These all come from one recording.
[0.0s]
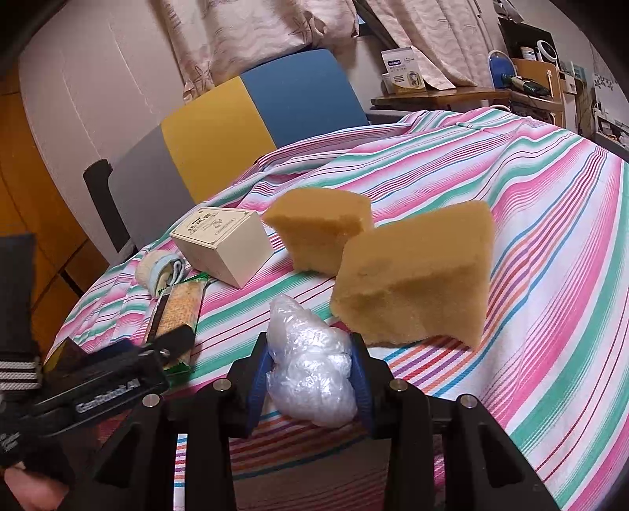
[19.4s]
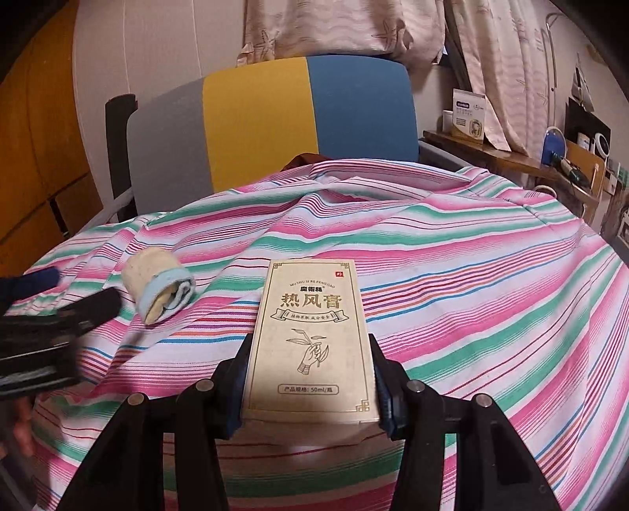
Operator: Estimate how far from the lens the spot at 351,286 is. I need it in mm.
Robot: About 123 millimetres
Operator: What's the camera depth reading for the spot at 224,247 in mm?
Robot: About 250 millimetres
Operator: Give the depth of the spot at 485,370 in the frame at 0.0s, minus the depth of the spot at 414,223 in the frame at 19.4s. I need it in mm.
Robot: -168 millimetres
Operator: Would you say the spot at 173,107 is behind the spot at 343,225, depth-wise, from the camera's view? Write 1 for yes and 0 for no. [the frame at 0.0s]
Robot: 1
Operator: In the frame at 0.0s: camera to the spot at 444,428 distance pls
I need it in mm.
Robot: About 60 millimetres
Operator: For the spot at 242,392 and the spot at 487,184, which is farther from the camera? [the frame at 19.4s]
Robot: The spot at 487,184
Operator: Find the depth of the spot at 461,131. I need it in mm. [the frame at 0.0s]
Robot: About 306 millimetres
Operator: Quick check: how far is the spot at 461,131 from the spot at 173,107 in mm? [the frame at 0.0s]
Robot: About 1167 millimetres
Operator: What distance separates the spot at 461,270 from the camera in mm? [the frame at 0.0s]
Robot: About 72 millimetres
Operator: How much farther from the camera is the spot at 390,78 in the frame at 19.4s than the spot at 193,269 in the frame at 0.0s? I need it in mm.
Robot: 351 millimetres
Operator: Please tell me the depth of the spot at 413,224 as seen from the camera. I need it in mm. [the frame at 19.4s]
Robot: About 245 millimetres
